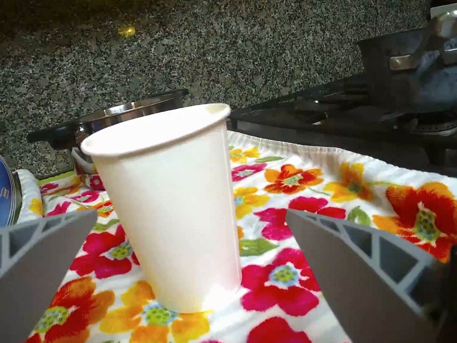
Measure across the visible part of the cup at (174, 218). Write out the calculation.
Actual span ≈ 12.5 cm
Edge pixels: (152, 114), (195, 311)
Span in pixels = √((195 − 152)² + (311 − 114)²) = 202 px
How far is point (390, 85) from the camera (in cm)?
32.7
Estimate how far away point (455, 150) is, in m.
0.225
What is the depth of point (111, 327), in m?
0.160
